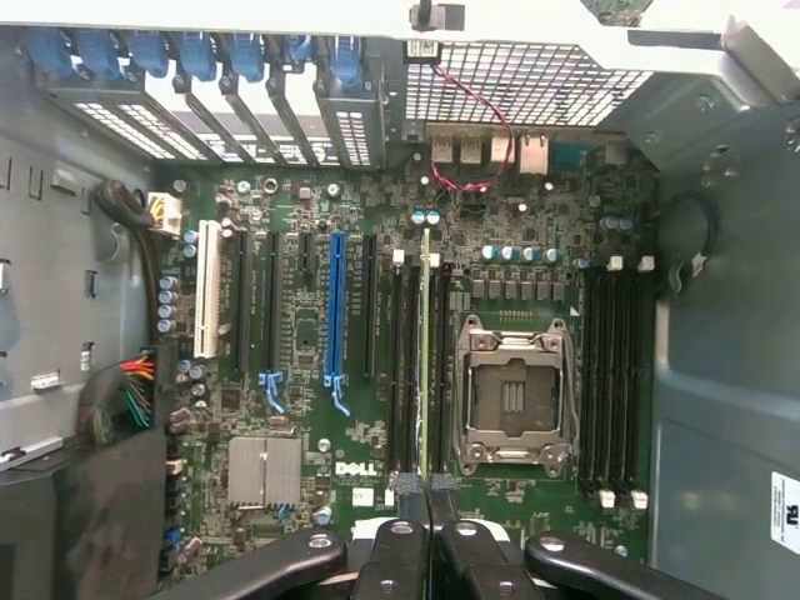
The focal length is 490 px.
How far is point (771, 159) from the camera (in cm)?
22.1
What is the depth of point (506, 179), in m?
0.318
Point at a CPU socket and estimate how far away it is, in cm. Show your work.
Location: (515, 399)
Endpoints: (513, 463), (516, 332)
Span in pixels = sqrt((516 - 513)^2 + (463 - 332)^2) = 131 px
Physical span: about 8.4 cm
Depth = focal length * physical span / span in pixels = 490 * 8.4 / 131 = 31.4 cm
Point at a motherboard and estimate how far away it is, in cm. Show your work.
Location: (373, 325)
Endpoints: (179, 369), (650, 349)
Span in pixels = sqrt((650 - 179)^2 + (369 - 349)^2) = 471 px
Physical span: about 30.4 cm
Depth = focal length * physical span / span in pixels = 490 * 30.4 / 471 = 31.6 cm
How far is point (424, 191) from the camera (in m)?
0.320
